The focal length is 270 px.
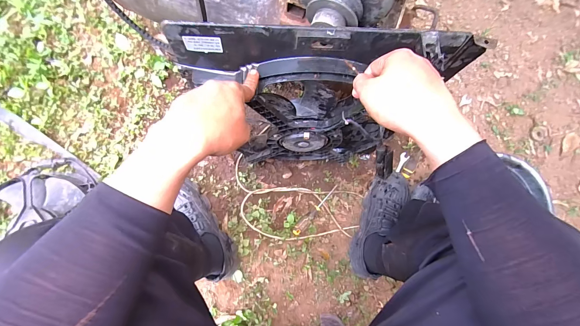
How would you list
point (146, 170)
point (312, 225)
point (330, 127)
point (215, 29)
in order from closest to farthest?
point (146, 170)
point (215, 29)
point (330, 127)
point (312, 225)

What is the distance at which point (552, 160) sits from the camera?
2.610ft

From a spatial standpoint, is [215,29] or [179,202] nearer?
[215,29]

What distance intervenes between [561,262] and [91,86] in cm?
97.0

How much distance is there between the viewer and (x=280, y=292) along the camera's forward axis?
0.739 metres

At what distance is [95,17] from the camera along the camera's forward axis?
0.747 metres

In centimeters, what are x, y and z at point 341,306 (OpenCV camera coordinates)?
(14.4, 39.9, 74.0)

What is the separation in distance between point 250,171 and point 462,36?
564 millimetres

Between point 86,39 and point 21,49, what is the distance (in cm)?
14.7

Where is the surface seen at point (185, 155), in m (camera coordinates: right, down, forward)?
(-0.095, -0.007, 0.245)

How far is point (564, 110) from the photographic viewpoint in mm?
803

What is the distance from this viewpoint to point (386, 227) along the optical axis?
26.63 inches

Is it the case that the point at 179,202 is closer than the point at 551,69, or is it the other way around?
the point at 179,202

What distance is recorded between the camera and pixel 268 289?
73.5 cm

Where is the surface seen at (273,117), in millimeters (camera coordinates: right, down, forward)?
(-28, -76, 442)

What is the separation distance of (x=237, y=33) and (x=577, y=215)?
1.064 metres

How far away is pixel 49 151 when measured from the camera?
71.1 cm

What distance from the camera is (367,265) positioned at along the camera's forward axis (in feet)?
2.213

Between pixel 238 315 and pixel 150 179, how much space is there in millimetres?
622

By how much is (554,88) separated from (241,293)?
1.102 m

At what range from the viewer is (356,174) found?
2.574ft

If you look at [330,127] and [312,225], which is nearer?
[330,127]

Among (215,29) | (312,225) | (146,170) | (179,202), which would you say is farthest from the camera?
(312,225)
